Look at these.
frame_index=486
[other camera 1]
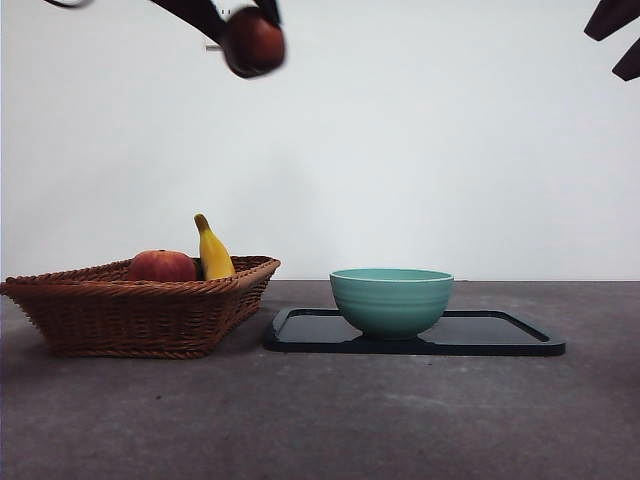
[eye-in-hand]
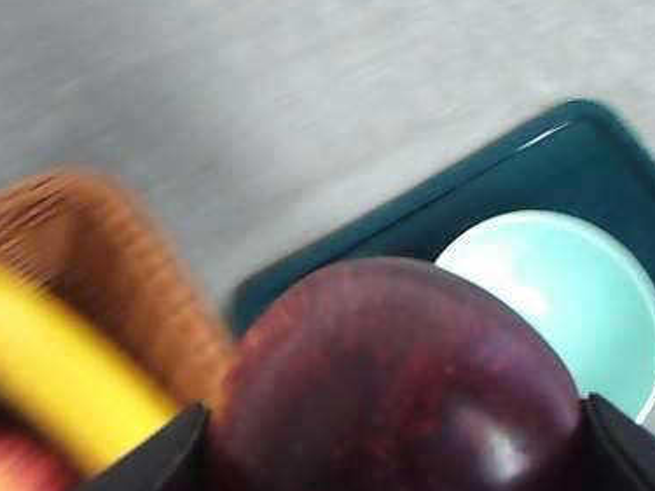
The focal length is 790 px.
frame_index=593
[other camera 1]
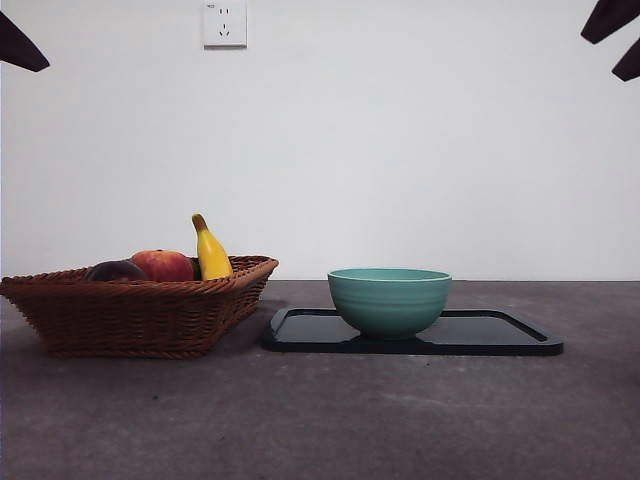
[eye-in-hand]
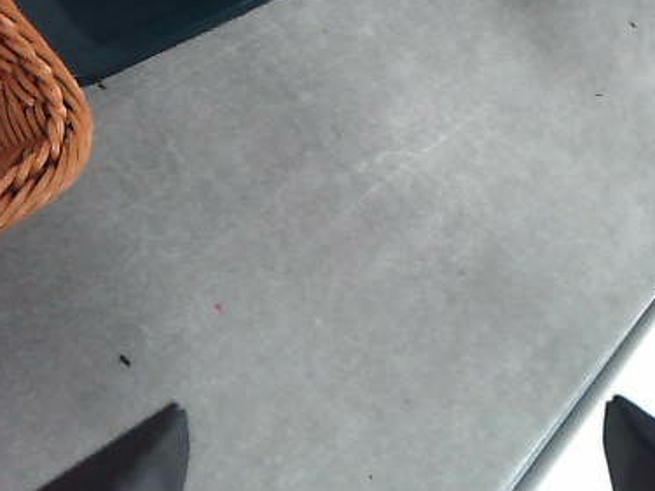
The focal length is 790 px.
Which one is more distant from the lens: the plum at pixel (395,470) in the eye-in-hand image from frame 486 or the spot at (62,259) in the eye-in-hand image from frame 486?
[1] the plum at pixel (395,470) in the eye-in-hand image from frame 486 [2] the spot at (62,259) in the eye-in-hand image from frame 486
2
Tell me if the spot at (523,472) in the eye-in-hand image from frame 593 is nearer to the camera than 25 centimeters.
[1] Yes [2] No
2
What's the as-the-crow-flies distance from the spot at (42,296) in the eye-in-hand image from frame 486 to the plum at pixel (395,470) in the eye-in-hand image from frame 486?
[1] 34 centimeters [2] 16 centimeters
1
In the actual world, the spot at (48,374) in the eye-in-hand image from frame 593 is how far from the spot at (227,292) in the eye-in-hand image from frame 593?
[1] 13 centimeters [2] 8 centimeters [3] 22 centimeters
2
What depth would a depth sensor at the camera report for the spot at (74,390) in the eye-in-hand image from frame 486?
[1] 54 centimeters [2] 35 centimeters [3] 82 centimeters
2
